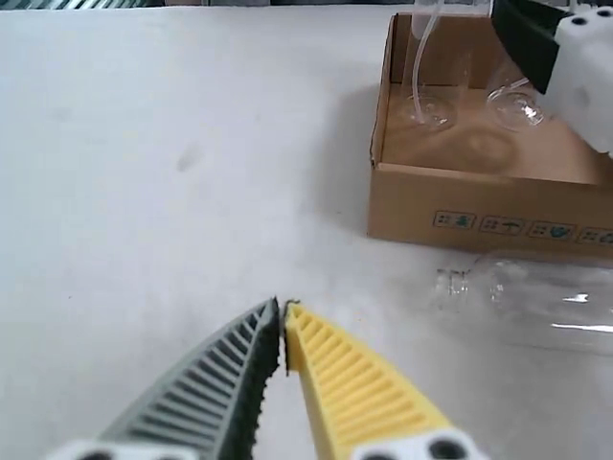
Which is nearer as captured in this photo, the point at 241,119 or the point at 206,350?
the point at 206,350

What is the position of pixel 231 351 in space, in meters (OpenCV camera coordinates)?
(-0.019, 0.030, 0.108)

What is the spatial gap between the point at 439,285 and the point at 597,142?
0.332ft

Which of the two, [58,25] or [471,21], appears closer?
[471,21]

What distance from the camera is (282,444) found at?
200 millimetres

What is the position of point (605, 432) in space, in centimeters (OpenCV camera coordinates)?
(13.0, 8.8, 18.7)

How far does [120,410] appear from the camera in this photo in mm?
210

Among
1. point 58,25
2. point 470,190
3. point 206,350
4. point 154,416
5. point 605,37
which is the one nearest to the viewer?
point 154,416

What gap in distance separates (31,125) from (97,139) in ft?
0.22

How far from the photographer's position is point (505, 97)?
1.075 feet

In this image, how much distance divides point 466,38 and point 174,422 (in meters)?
0.30

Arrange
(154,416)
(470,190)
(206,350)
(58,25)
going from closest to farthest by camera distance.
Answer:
(154,416), (206,350), (470,190), (58,25)

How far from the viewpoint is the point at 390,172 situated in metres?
0.21

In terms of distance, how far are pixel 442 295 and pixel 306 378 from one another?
14.4 centimetres

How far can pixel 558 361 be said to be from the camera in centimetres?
20.7

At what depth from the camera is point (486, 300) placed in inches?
8.95

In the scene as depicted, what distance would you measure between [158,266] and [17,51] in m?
0.33

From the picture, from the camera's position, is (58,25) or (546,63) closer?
(546,63)

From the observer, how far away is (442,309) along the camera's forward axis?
0.746 ft

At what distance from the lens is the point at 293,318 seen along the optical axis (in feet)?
0.42

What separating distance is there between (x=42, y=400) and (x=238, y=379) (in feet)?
0.56

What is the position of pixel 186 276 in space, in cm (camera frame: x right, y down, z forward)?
(-7.1, 2.7, 25.4)

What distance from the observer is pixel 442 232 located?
24.0cm
